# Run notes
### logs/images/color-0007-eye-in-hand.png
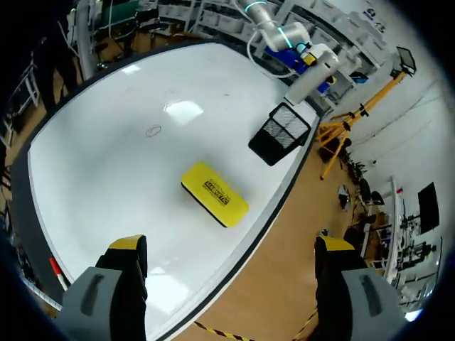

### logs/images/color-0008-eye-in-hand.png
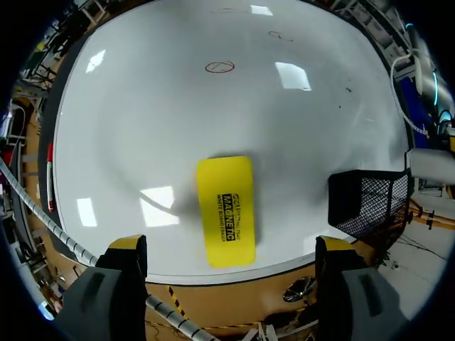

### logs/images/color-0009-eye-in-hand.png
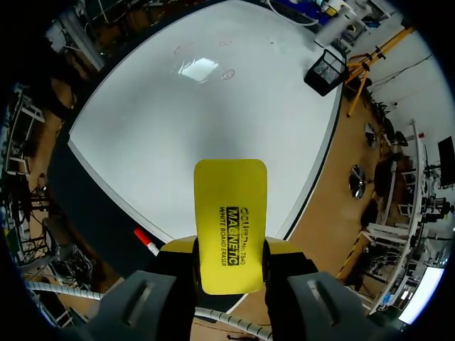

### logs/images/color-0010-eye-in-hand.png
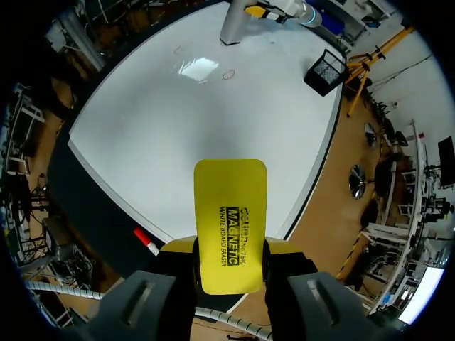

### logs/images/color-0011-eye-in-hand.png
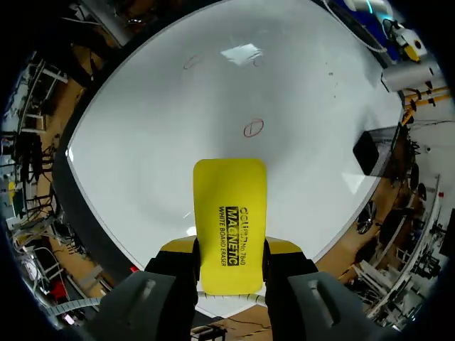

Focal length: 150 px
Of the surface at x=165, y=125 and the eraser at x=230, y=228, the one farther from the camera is the surface at x=165, y=125.
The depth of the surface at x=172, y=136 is 8.2 in.
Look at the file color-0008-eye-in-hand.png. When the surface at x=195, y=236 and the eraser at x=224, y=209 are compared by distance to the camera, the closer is the eraser at x=224, y=209.
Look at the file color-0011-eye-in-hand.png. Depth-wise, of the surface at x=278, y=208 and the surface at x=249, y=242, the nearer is the surface at x=249, y=242.
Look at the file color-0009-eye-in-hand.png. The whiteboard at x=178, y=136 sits 10.0 in from the camera.
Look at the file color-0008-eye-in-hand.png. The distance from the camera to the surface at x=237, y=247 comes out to 5.2 in.
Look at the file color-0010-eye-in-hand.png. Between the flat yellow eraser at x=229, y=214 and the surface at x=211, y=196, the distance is 0.6 in.
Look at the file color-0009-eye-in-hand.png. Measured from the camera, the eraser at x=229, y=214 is 3.7 in away.
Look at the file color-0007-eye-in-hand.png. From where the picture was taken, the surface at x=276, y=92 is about 18.0 in away.
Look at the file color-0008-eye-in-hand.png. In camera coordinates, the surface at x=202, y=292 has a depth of 6.7 in.
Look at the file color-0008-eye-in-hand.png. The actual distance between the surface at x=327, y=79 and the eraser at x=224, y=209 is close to 9.3 in.
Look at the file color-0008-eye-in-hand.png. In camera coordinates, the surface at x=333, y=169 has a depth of 6.5 in.
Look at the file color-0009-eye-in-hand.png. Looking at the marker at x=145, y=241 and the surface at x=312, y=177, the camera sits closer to the marker at x=145, y=241.
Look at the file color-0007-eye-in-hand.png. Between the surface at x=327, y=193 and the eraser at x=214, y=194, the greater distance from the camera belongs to the surface at x=327, y=193.
